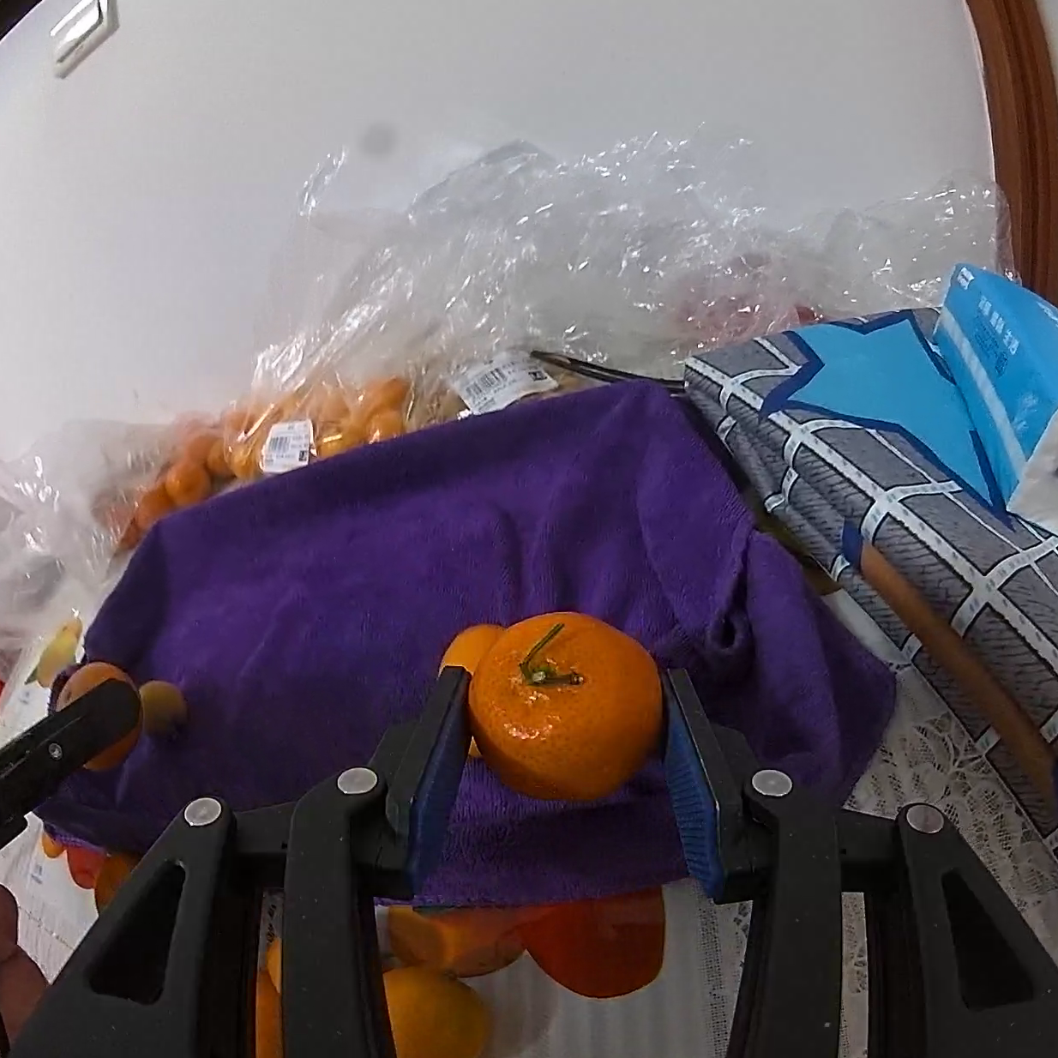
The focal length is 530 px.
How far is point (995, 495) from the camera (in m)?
0.158
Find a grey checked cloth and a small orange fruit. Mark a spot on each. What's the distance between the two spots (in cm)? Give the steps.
Grey checked cloth: at (1018, 597), depth ≈ 10.7 cm
Small orange fruit: at (566, 708), depth ≈ 9.4 cm
Difference in the image plane ≈ 12.7 cm
Depth difference = 10.7 - 9.4 = 1.3 cm
Total distance = sqrt(difference in the image plane^2 + depth difference^2) = sqrt(12.7^2 + 1.3^2) = 12.8 cm
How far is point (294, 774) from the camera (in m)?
0.165
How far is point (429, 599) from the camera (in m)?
0.219
